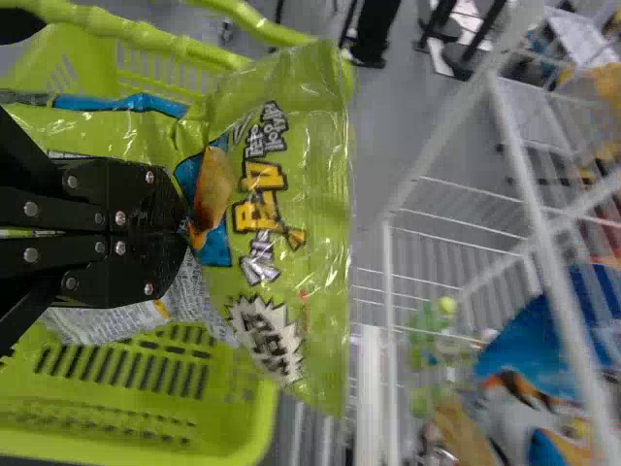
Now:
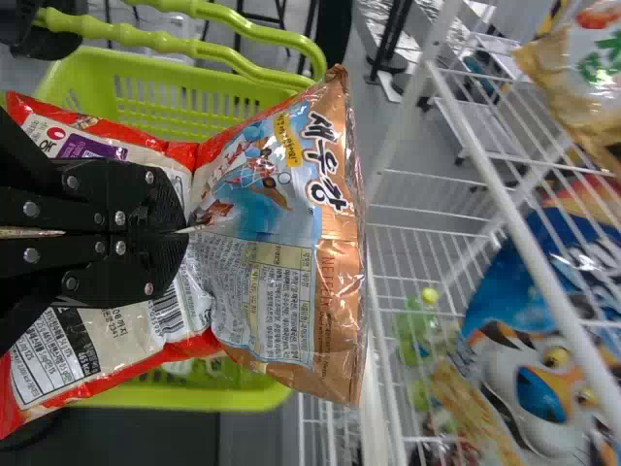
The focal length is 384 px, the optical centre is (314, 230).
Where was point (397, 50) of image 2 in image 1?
[453, 15]
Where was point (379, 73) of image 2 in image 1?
[430, 40]
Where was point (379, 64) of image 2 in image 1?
[431, 29]
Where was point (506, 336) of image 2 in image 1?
[523, 393]
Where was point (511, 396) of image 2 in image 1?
[520, 457]
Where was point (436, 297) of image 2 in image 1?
[454, 305]
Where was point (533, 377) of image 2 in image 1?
[547, 443]
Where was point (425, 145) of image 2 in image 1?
[467, 125]
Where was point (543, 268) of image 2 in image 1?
[589, 373]
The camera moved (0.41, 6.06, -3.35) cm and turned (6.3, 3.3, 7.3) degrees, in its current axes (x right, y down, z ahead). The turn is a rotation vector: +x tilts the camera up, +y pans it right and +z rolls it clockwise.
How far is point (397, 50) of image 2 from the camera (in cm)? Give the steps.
Match in image 1: (453, 15)
Lens distortion: small
Corrected for the turn = (453, 15) rotated by (-6.3, -3.3, -7.3) degrees = (398, 57)
Parallax in y = 57 - 50 = 7 px, too small to triangulate
Depth ≈ 287.0 cm
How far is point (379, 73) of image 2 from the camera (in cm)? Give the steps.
Match in image 1: (430, 40)
Lens distortion: small
Corrected for the turn = (430, 40) rotated by (-6.3, -3.3, -7.3) degrees = (381, 81)
Parallax in y = 81 - 73 = 8 px, too small to triangulate
Depth ≈ 259.2 cm
